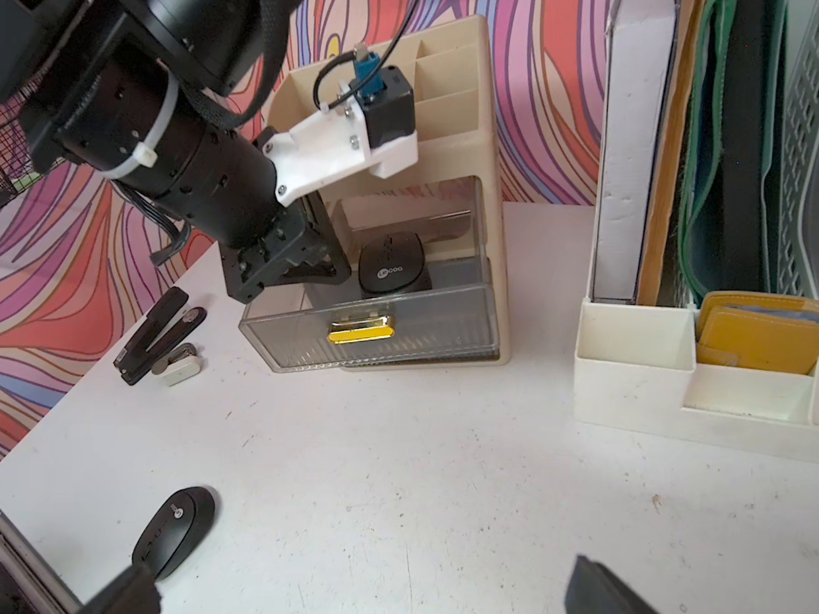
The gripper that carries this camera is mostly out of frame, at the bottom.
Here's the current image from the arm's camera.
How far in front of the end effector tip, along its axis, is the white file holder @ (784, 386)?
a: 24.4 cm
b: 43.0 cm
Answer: a
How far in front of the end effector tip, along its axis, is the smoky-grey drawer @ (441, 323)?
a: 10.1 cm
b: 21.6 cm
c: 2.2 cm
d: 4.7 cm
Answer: b
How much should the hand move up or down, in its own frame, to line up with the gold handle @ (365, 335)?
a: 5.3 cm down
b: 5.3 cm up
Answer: a
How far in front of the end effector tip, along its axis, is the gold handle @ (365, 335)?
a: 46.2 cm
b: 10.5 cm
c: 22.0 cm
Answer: c
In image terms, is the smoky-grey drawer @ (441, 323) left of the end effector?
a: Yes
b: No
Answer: b
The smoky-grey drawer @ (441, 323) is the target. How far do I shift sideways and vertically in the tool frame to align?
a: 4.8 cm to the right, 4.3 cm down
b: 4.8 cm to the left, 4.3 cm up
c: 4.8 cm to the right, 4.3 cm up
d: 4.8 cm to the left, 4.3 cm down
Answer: a
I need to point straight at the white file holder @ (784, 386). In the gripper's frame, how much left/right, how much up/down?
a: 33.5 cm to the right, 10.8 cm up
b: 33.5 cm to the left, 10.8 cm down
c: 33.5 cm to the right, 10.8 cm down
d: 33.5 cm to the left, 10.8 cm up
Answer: c
